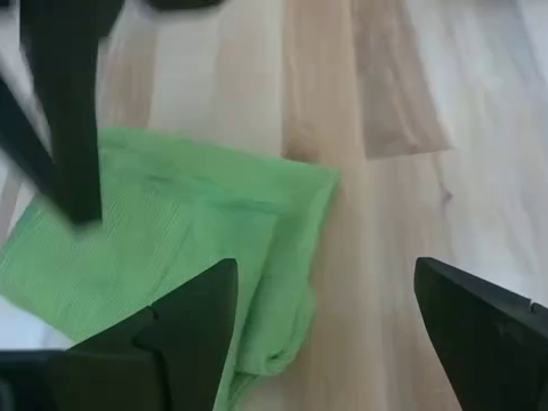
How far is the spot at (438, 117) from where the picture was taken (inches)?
7.2 inches
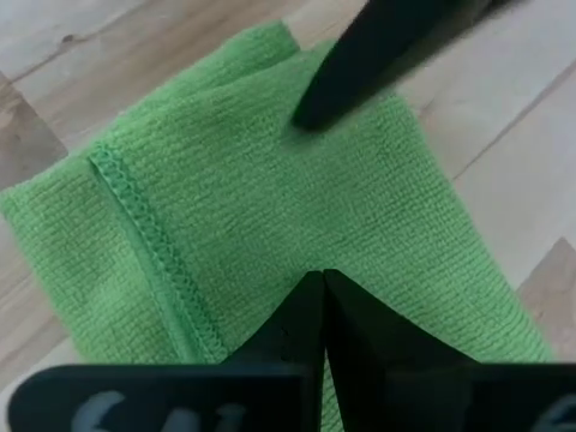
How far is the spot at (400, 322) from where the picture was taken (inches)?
2.8 inches
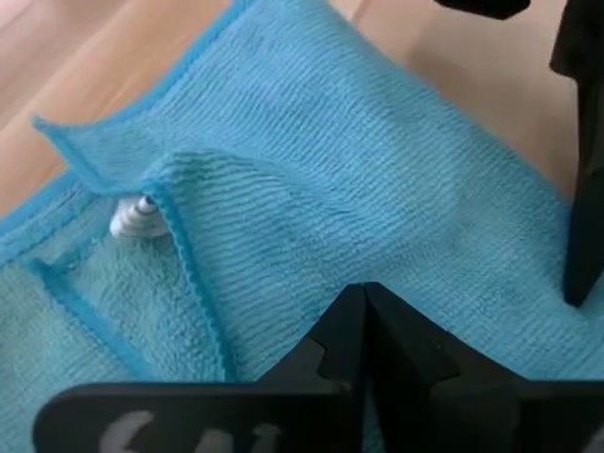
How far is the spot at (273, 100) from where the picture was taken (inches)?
5.4 inches
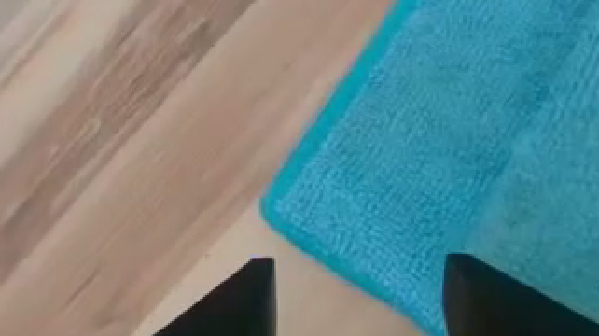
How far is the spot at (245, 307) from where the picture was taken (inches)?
3.2 inches
